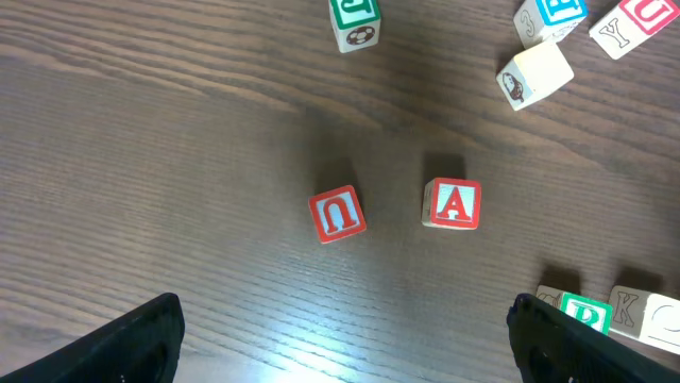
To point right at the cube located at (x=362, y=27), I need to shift 1.4 centimeters to the right and 7.0 centimeters up.
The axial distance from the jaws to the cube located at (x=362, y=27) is 18.9 centimeters.
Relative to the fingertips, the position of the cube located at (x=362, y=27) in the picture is higher.
